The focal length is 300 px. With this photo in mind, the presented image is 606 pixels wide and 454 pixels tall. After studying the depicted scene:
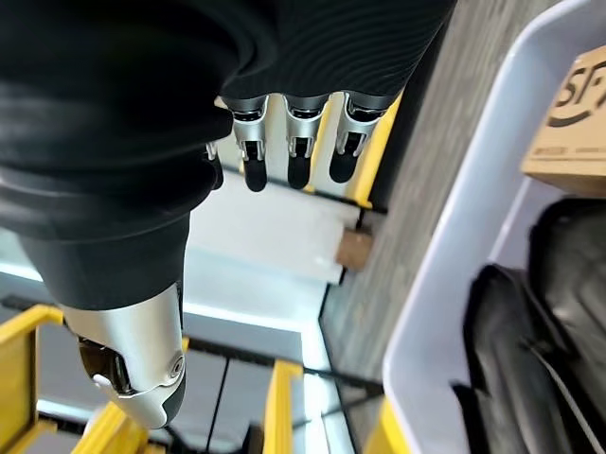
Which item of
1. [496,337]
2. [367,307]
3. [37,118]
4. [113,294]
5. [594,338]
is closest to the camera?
[37,118]

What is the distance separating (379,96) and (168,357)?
0.107m

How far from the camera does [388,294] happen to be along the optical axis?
50.28 inches

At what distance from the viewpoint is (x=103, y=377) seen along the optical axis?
0.081 m

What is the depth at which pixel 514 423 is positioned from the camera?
0.273 metres

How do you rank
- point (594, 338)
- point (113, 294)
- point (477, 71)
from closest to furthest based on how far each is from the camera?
point (113, 294), point (594, 338), point (477, 71)

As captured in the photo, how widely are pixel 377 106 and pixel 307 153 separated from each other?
0.060 metres

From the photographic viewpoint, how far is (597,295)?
23.3 centimetres

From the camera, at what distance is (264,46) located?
0.063 m

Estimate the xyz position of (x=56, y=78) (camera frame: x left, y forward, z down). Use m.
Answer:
(0.032, 0.041, -0.023)

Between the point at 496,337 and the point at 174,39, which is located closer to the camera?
the point at 174,39

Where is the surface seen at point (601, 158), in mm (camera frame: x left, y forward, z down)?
(-232, 218, -62)

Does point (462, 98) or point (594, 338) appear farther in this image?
point (462, 98)

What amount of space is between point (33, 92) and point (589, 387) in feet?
1.132

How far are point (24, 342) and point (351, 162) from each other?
87.8 centimetres

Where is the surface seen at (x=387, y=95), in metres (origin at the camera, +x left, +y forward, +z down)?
(-0.032, 0.098, -0.048)

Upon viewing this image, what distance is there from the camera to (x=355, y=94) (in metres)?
0.107

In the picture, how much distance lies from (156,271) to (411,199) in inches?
51.97

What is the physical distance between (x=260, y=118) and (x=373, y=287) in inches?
54.51

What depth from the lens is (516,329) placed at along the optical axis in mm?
292

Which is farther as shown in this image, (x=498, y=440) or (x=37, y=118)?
(x=498, y=440)

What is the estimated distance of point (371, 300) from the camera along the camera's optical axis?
1427mm

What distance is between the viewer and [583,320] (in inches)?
9.44
